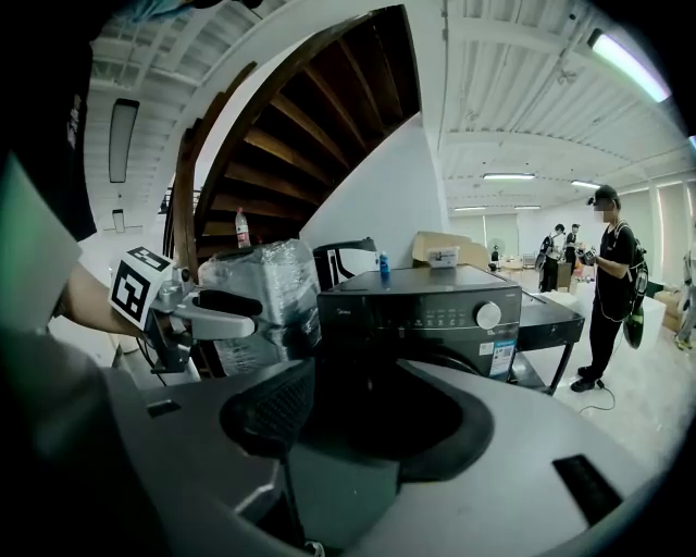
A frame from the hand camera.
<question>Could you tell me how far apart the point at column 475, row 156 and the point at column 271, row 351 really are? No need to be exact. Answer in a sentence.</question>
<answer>Measured point to point, the point at column 475, row 156 and the point at column 271, row 351 are 4144mm apart.</answer>
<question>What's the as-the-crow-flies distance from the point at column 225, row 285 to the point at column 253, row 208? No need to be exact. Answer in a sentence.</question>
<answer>Measured in 3D, the distance from the point at column 225, row 285 to the point at column 253, row 208 is 933mm.</answer>
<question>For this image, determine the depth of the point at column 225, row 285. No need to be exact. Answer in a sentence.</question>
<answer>The camera's distance to the point at column 225, row 285 comes out to 696mm.</answer>
